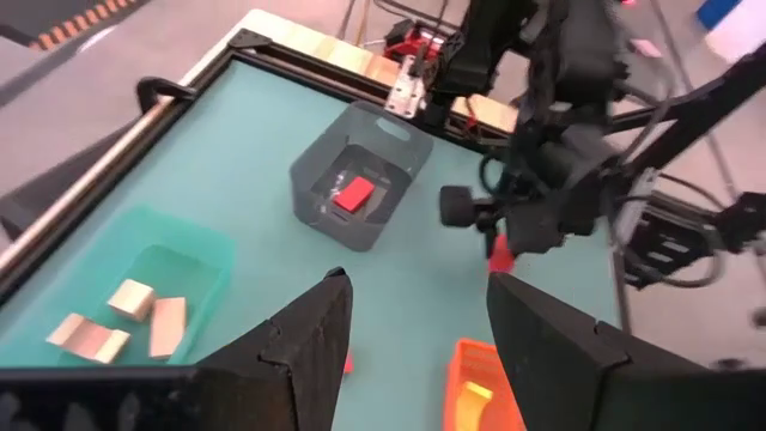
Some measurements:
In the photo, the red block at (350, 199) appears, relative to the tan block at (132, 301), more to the right.
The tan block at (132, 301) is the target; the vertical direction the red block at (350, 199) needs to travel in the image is down.
